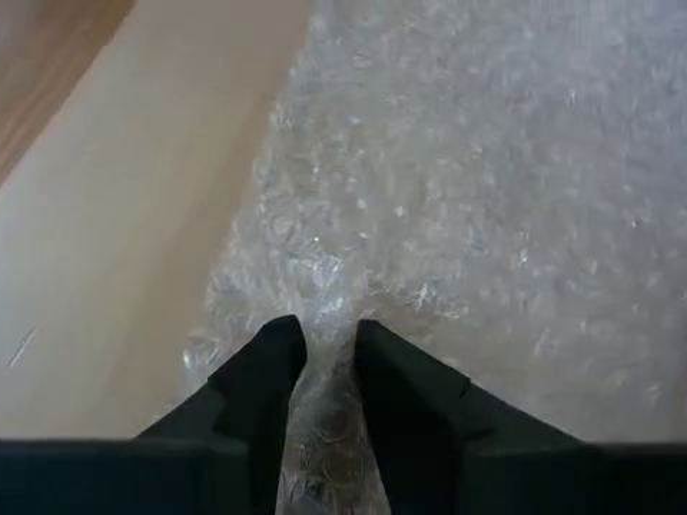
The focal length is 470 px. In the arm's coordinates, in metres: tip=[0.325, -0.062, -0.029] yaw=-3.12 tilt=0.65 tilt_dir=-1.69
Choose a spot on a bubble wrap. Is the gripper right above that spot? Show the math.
Bubble wrap: at (487, 206)
Where the gripper would land: (322, 342)
Error right in the picture ~ 0.039 m
Error up in the picture ~ 0.031 m
Picture right, in the arm's axes = (cos(yaw), sin(yaw)) = (cos(-3.12), sin(-3.12)) = (-1.000, -0.022)
Picture up, in the arm's axes = (-sin(yaw), cos(yaw)) = (0.022, -1.000)
Move = error right * picture right + error up * picture up = 0.039 * (-1.000, -0.022) + 0.031 * (0.022, -1.000) = (-0.038, -0.032) m
Goal = tip + move = (0.325, -0.062) + (-0.038, -0.032) = (0.287, -0.094) m
Distance to move = sqrt((-0.038)**2 + (-0.032)**2) = 0.050 m
Lined up (within 0.02 m)? 0.050 >= 0.02, so no
